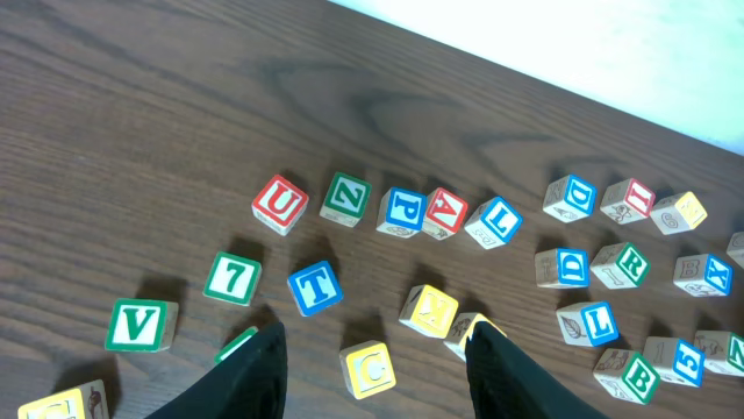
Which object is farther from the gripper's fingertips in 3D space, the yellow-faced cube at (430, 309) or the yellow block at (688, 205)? yellow block
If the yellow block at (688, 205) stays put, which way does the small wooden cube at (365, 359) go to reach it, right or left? right
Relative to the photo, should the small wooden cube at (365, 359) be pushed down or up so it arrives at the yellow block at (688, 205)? up
